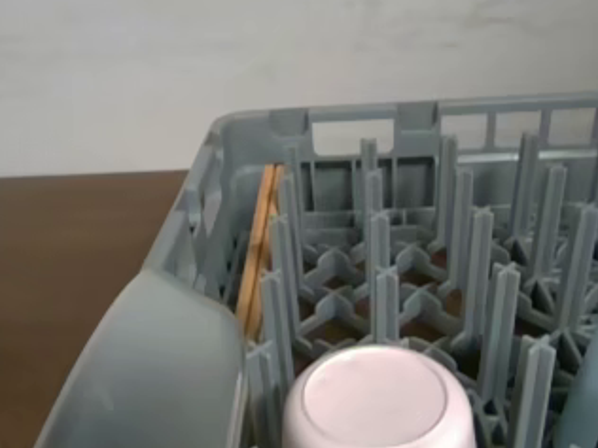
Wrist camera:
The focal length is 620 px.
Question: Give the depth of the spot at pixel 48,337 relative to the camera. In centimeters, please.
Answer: 41.1 cm

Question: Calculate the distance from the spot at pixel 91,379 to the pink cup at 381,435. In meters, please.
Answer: 0.117 m

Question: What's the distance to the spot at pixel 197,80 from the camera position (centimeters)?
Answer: 60.3 cm

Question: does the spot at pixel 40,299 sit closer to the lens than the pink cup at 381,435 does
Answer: nope

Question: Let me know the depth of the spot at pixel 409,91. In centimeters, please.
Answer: 59.8 cm

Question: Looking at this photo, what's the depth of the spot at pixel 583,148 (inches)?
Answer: 18.6 in

